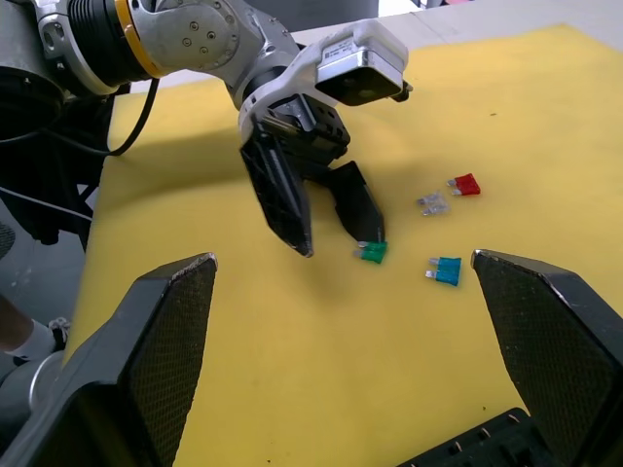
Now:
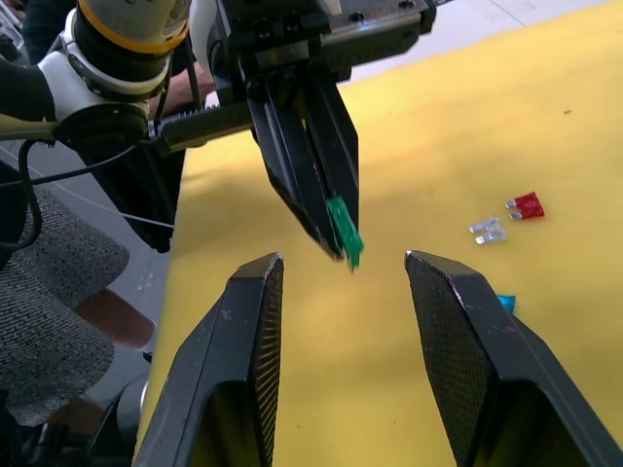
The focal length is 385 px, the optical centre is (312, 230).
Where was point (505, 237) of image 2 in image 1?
[448, 210]
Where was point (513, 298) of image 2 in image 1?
[461, 259]
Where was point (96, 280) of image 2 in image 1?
out of view
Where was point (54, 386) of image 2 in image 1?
out of view
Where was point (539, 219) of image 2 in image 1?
[476, 196]
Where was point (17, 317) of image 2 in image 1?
out of view
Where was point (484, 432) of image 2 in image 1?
on the gripper
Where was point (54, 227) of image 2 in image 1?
out of view
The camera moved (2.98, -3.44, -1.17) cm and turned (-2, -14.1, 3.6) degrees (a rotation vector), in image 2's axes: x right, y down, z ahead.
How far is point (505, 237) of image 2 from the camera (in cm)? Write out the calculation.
In image 1: (448, 210)
Lens distortion: small
With the camera's turn undone = (448, 210) rotated by (2, 14.1, -3.6) degrees = (566, 180)
Parallax in x = 566 - 505 = 61 px
Pixels from centre = 566 - 312 = 254 px
Depth = (focal length · move right - pixels from centre · move ahead) / parallax = (385 · 2.98 - 254 · (-1.17)) / 61 = (1147.3 - (-297.18)) / 61 = 1444.48 / 61 = 23.7 cm
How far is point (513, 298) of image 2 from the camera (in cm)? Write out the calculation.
In image 1: (461, 259)
Lens distortion: small
With the camera's turn undone = (461, 259) rotated by (2, 14.1, -3.6) degrees = (585, 235)
Parallax in x = 585 - 513 = 72 px
Pixels from centre = 585 - 312 = 273 px
Depth = (focal length · move right - pixels from centre · move ahead) / parallax = (385 · 2.98 - 273 · (-1.17)) / 72 = (1147.3 - (-319.41)) / 72 = 1466.71 / 72 = 20.4 cm
